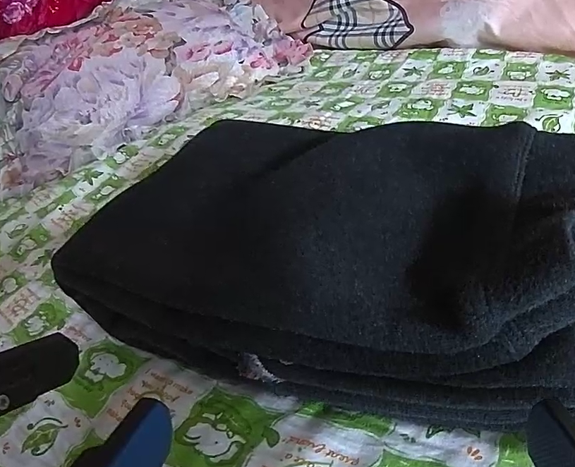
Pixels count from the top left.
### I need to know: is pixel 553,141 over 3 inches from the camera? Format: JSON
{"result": true}

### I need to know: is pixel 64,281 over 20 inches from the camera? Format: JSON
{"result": false}

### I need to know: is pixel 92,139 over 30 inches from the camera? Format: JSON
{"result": false}

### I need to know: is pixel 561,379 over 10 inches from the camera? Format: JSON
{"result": false}

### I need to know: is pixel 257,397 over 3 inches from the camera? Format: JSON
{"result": true}

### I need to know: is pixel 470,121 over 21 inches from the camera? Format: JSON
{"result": false}

